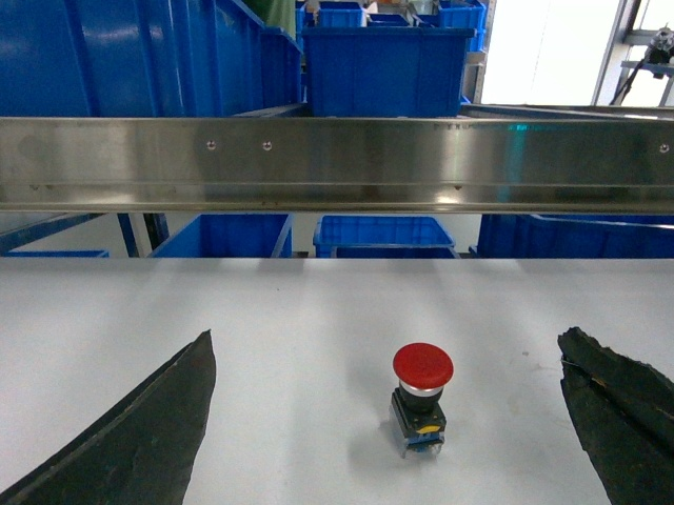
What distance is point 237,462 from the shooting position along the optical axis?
290 mm

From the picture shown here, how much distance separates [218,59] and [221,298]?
289 millimetres

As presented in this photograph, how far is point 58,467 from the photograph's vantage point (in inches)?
2.59

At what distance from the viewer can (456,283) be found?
48.7 cm

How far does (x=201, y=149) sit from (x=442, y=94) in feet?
2.052

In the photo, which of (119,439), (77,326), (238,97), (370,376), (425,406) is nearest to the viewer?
(119,439)

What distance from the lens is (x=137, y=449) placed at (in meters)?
0.071

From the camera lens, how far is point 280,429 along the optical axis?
1.028ft

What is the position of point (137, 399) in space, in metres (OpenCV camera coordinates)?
(-0.039, 0.026, 0.079)

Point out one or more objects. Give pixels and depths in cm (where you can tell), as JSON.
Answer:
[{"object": "steel crossbar", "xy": [337, 158]}, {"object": "red button", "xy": [421, 395], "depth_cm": 26.5}]

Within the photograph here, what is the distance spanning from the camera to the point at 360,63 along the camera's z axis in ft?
2.820

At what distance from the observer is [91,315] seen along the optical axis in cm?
43.0

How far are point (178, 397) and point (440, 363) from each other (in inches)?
8.42

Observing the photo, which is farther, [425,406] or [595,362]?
[425,406]

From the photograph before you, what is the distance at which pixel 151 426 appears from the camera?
75 millimetres

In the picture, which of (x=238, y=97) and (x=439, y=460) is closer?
(x=439, y=460)

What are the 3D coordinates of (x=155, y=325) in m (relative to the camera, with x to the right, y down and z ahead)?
(-0.187, 0.064, 0.417)

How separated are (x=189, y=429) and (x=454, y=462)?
254mm
